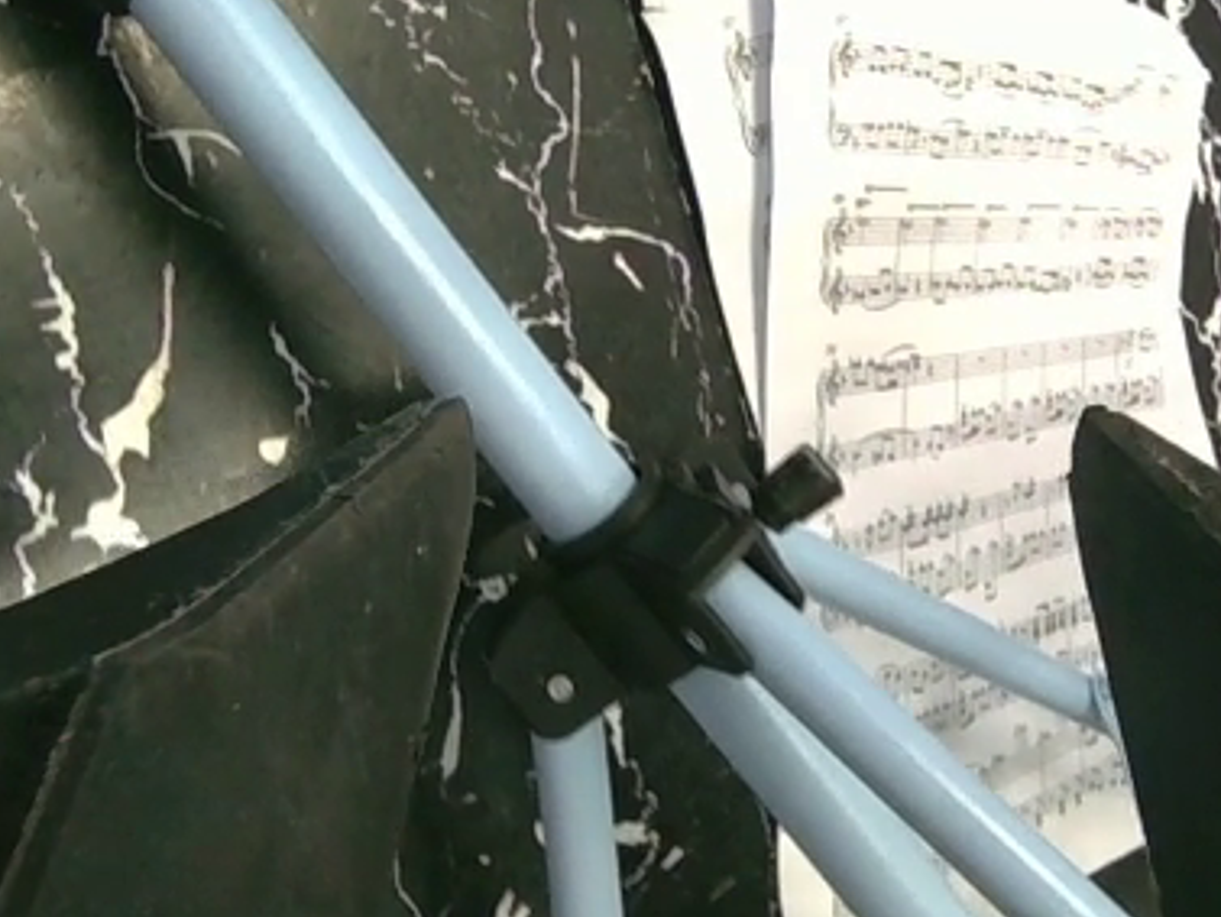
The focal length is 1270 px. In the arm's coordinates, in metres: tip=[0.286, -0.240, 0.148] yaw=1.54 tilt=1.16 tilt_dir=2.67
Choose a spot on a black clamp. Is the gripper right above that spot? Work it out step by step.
Black clamp: at (604, 614)
Spot straight below the gripper: (292, 426)
Error right in the image ≈ 0.026 m
Error up in the image ≈ -0.030 m
Image right, in the arm's axes = (cos(yaw), sin(yaw)) = (cos(1.54), sin(1.54)) = (0.031, 1.000)
Image up, in the arm's axes = (-sin(yaw), cos(yaw)) = (-1.000, 0.031)
Move = error right * image right + error up * image up = 0.026 * (0.031, 1.000) + (-0.030) * (-1.000, 0.031) = (0.031, 0.025) m
Target = tip + move = (0.286, -0.240) + (0.031, 0.025) = (0.317, -0.215) m
Distance to move = sqrt(0.031^2 + 0.025^2) = 0.040 m
Lined up (within 0.02 m)? 0.040 >= 0.02, so no
